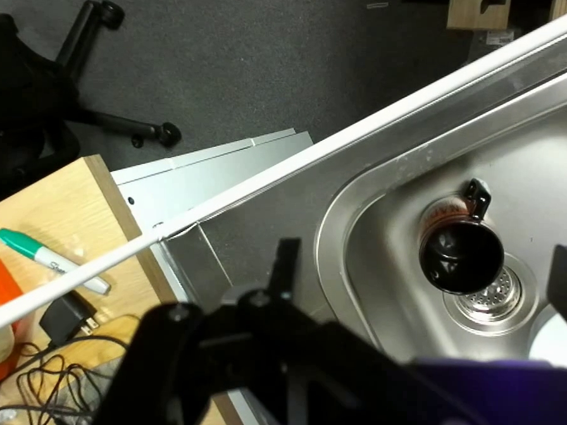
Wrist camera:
* **far object the point at column 23, row 11 vs the point at column 385, row 18:** The point at column 23, row 11.
* **the point at column 182, row 10 camera distance:** 4.8 ft.
* **range offset the point at column 380, row 42 behind the point at column 549, row 238:** 2.5 ft.
* **distance camera to the point at column 239, row 207:** 1.6 ft.
* **the point at column 526, row 59 depth value:** 1.2 ft.
